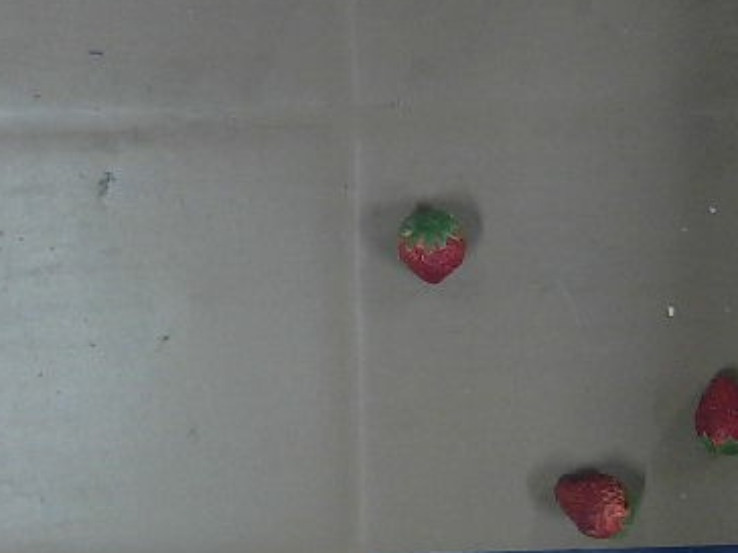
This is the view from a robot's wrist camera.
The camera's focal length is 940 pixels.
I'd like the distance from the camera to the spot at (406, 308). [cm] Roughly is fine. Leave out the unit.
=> 47
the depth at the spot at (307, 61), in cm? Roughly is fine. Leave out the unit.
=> 44
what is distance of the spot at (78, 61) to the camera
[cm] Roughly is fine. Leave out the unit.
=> 43
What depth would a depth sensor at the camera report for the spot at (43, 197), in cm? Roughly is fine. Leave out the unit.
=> 45
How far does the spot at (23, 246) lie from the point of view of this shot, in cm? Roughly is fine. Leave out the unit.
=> 45
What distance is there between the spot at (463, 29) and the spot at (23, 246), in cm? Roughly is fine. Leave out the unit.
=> 24
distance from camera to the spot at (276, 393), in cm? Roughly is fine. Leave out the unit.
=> 48
